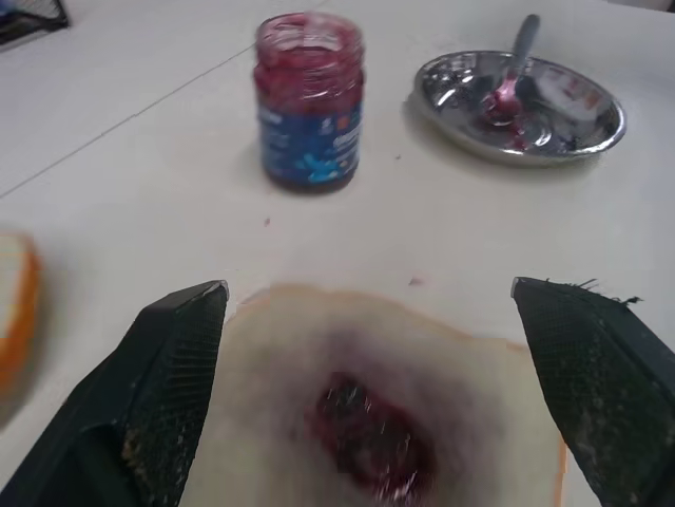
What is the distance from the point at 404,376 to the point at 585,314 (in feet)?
0.291

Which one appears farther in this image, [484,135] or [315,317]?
[484,135]

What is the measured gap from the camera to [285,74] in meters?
0.186

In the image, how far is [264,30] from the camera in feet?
0.643

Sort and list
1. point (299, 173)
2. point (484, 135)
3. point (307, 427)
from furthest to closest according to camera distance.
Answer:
point (484, 135) > point (299, 173) > point (307, 427)

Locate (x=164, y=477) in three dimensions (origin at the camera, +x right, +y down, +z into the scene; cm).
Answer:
(-2.7, 3.5, 6.5)

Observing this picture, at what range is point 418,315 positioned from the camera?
0.180 metres

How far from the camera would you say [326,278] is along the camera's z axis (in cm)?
19.5

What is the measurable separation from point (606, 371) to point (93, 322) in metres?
0.182

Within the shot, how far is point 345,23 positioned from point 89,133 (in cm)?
18.2

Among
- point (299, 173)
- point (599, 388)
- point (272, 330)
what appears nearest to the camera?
point (599, 388)

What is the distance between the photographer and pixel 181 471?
71 millimetres

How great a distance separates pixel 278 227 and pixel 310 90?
0.228 ft

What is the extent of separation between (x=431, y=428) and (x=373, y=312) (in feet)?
0.169

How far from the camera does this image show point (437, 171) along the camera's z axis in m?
0.257

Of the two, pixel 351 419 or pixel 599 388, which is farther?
pixel 351 419

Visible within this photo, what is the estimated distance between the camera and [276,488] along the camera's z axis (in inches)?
5.07

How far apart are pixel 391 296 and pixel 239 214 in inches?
3.66

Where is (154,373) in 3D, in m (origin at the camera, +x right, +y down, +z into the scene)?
(-0.028, 0.017, 0.063)

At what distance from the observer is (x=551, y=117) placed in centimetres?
29.2

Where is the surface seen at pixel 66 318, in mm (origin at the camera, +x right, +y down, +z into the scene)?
(-114, 25, 176)

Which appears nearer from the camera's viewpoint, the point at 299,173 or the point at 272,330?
the point at 272,330

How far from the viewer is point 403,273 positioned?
200 mm
